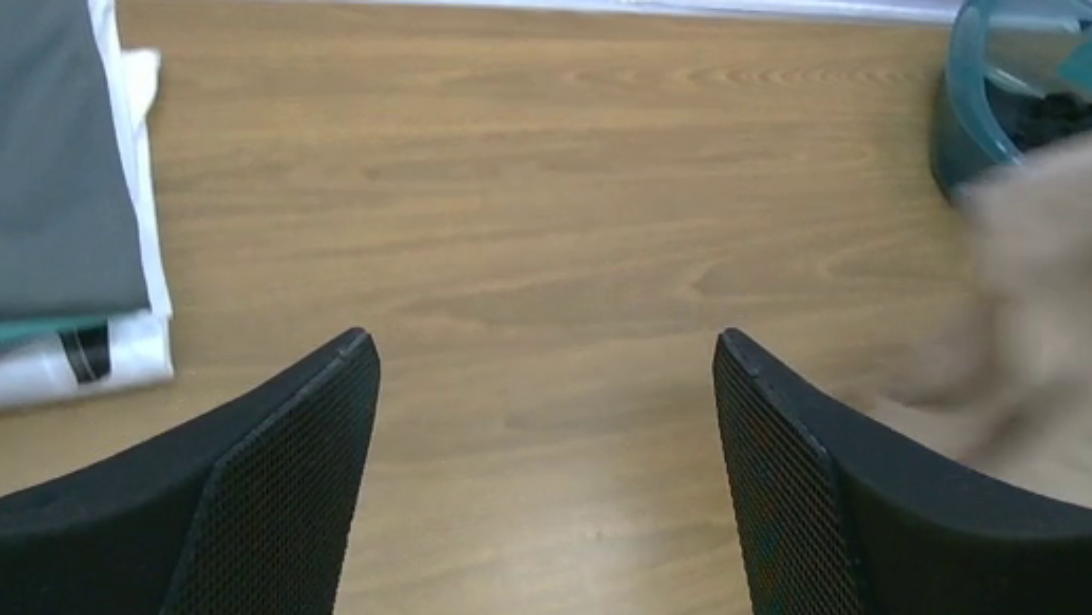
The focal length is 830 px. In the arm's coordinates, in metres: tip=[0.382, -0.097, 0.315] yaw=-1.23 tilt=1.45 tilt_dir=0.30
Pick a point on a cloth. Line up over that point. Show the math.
Cloth: at (13, 210)
Going straight down, the gripper lands at: (370, 605)
Error right in the picture: about -0.174 m
Error up in the picture: about 0.131 m
Picture right, in the arm's axes = (cos(yaw), sin(yaw)) = (cos(-1.23), sin(-1.23)) = (0.334, -0.942)
Picture up, in the arm's axes = (-sin(yaw), cos(yaw)) = (0.942, 0.334)
Move = error right * picture right + error up * picture up = -0.174 * (0.334, -0.942) + 0.131 * (0.942, 0.334) = (0.065, 0.208) m
Target = tip + move = (0.382, -0.097) + (0.065, 0.208) = (0.447, 0.111) m
Distance to move = sqrt(0.065^2 + 0.208^2) = 0.218 m
Lined up before the move (within 0.02 m)? 0.218 >= 0.02, so no
